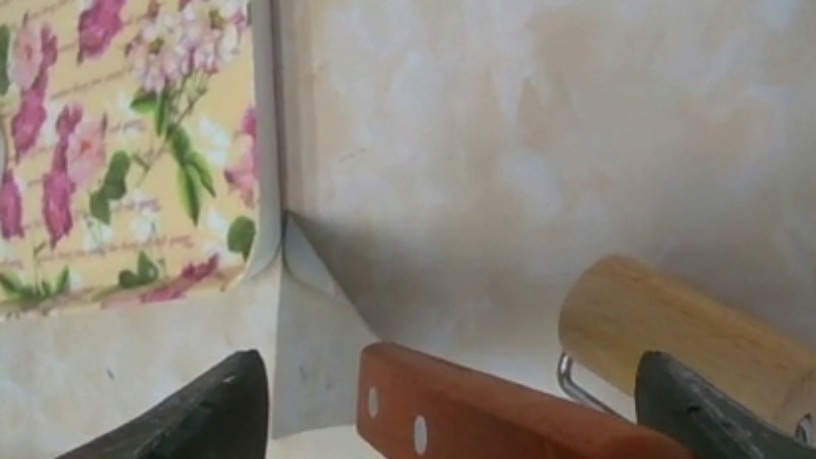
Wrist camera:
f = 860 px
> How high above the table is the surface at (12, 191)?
0.0 centimetres
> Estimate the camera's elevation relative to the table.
21.3 centimetres
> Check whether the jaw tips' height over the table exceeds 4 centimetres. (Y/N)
Y
